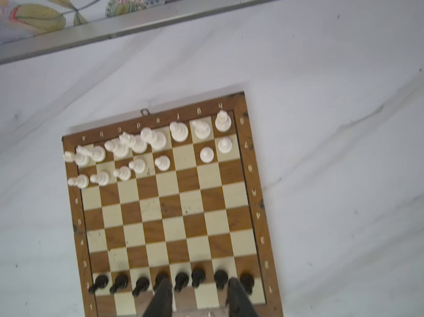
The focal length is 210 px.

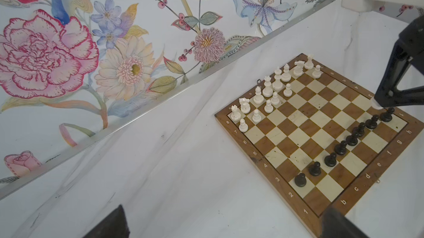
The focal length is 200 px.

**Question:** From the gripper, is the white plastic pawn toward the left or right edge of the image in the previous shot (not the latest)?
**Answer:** Left.

